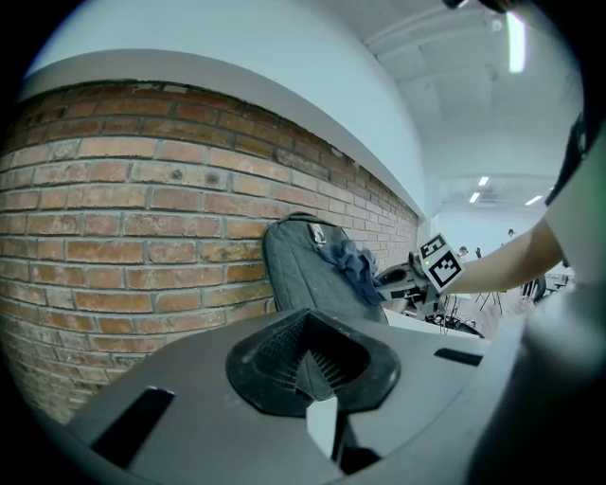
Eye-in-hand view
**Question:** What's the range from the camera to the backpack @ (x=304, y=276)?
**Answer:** About 27.7 cm.

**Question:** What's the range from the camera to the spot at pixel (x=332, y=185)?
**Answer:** About 55.8 cm.

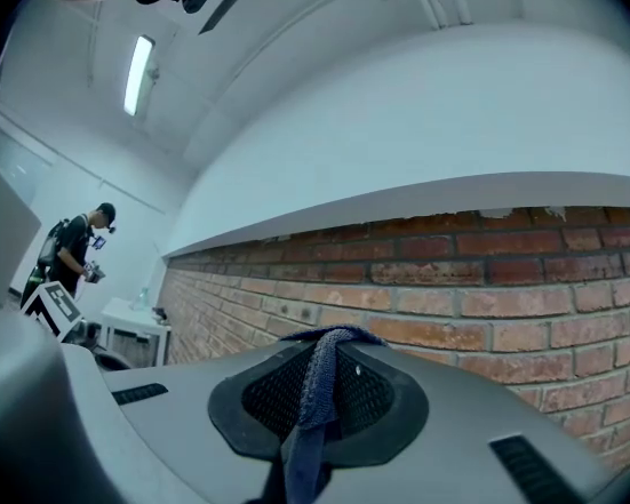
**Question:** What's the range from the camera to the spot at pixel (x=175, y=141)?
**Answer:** About 225.3 cm.

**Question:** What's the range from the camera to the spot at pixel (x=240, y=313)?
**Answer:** About 62.0 cm.

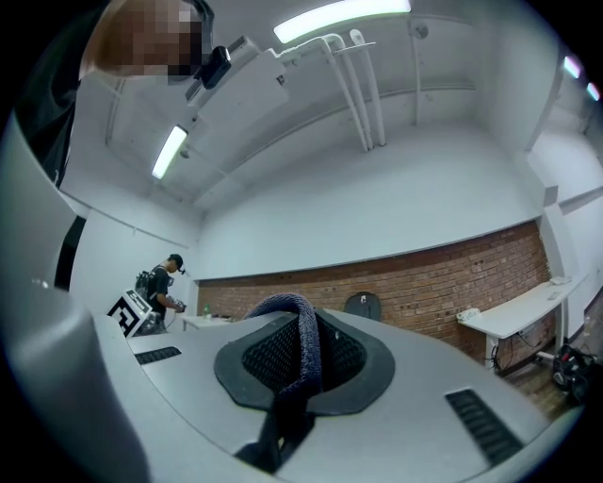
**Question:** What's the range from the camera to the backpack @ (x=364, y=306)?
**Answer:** About 105.8 cm.

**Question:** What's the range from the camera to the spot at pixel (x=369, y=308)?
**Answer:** About 100.8 cm.

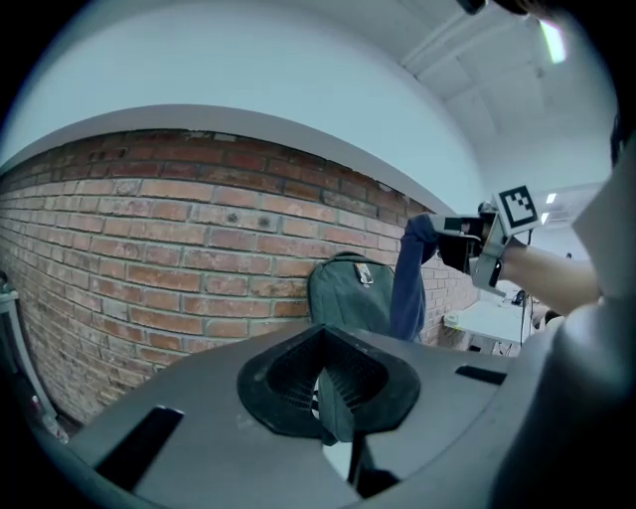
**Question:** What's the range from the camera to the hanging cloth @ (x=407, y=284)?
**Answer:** About 24.1 cm.

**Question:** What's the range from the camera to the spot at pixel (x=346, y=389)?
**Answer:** About 7.7 cm.

